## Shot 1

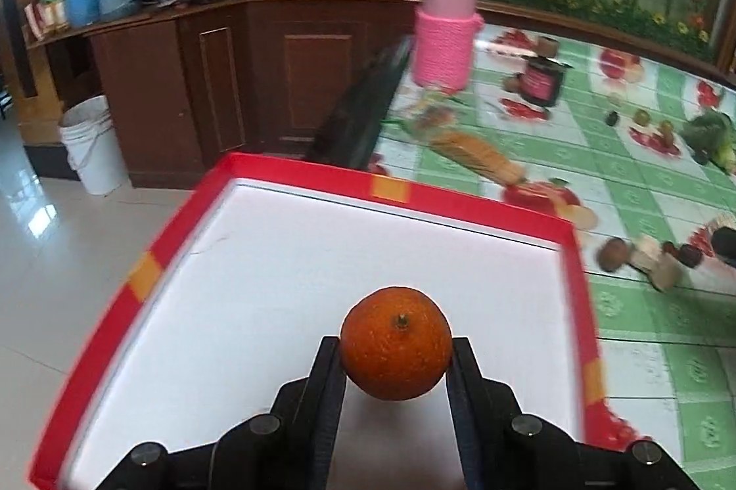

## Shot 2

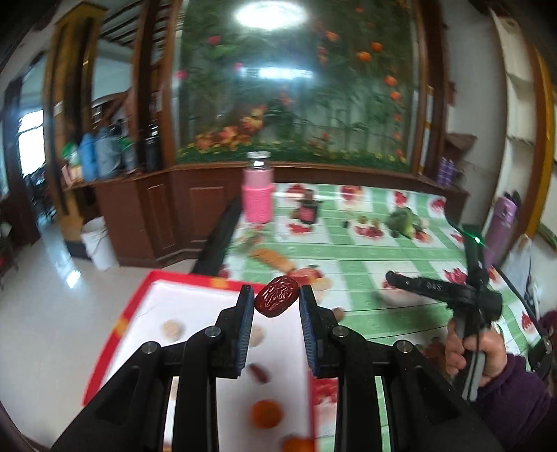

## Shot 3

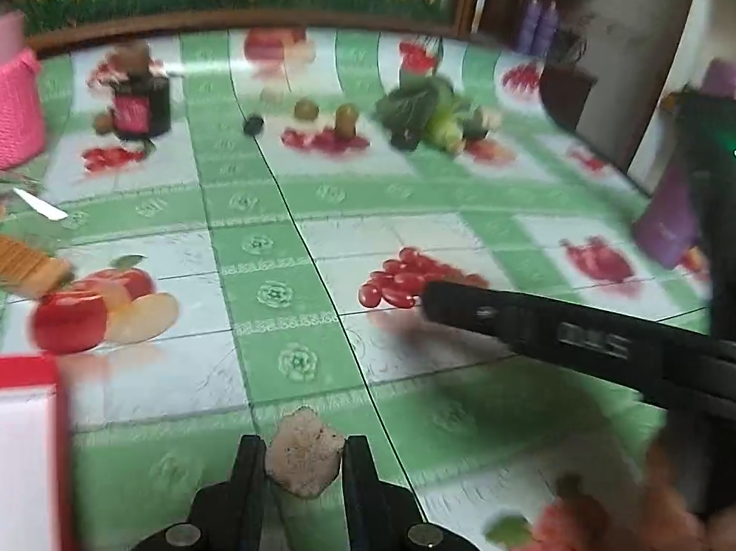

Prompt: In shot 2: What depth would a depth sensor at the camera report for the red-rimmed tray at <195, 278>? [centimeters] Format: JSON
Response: {"estimate_cm": 32.8}

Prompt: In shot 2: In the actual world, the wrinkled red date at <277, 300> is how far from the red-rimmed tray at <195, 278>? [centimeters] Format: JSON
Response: {"estimate_cm": 25.6}

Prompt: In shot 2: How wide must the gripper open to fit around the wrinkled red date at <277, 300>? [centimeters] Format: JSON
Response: {"estimate_cm": 1.7}

